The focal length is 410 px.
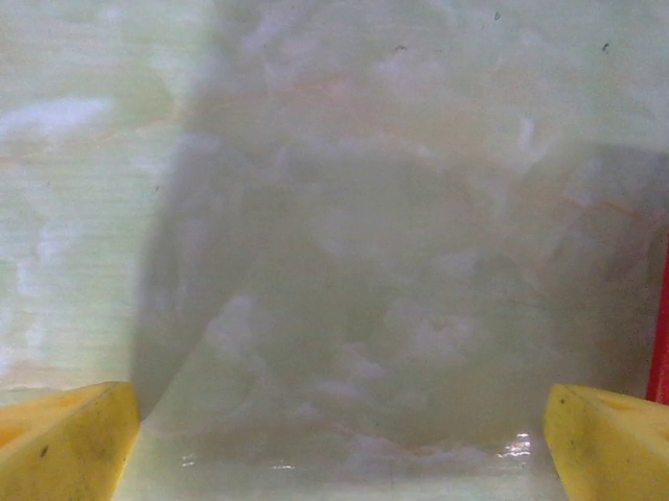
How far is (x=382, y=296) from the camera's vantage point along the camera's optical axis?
0.099 metres

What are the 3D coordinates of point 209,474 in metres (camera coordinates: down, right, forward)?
(0.054, -0.030, 0.098)

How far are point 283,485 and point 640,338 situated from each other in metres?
0.098

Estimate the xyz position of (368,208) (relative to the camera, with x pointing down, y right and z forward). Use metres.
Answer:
(-0.010, 0.008, 0.097)

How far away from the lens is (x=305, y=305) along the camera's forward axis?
0.319 feet

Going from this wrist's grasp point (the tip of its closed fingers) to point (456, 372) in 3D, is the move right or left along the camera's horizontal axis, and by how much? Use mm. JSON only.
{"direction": "right", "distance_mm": 29}

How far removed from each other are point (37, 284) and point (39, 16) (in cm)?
5.9

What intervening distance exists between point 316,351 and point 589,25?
10.3 centimetres

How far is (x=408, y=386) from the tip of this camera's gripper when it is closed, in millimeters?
18

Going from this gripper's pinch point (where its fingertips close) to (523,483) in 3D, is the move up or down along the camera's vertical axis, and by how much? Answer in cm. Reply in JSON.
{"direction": "down", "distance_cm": 3.0}

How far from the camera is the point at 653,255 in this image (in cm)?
10.4

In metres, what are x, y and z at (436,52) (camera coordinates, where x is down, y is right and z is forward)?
(-0.047, 0.024, 0.097)

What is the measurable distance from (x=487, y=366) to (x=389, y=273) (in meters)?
0.034

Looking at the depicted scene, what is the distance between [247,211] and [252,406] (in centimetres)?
4.6

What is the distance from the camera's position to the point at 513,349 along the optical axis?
10.2cm

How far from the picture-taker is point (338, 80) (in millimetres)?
95

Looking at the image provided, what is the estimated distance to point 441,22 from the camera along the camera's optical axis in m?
0.096

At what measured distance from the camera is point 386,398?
3.95 inches

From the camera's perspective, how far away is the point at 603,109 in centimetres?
10.1

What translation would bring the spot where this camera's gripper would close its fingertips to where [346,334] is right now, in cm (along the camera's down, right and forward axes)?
(-1.0, 0.2, 0.3)

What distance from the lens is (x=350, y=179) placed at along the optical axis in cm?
9.7

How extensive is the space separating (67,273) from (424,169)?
0.086 metres
